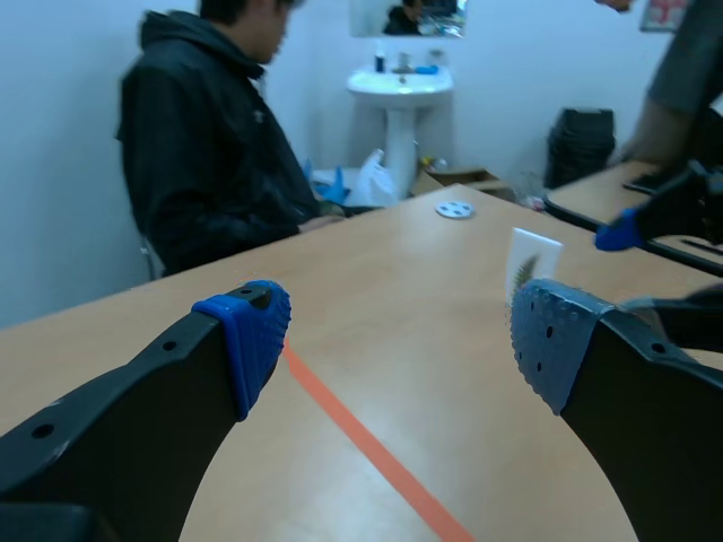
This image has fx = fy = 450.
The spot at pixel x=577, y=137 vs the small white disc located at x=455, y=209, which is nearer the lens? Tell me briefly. the small white disc located at x=455, y=209
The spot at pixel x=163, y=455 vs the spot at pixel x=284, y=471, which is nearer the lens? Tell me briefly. the spot at pixel x=163, y=455
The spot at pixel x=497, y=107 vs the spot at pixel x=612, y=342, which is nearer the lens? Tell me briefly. the spot at pixel x=612, y=342
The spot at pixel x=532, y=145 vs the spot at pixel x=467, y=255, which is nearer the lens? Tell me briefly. the spot at pixel x=467, y=255
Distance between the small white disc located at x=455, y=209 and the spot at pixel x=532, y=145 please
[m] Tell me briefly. Around 1.775 meters, point to point.
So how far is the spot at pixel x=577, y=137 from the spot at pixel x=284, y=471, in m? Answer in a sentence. That's roughly 2.282 meters.
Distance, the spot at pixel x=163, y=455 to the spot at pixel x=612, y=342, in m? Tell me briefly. Best guess: 0.092 meters.
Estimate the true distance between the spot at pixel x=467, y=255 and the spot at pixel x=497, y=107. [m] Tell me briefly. ~1.889 meters
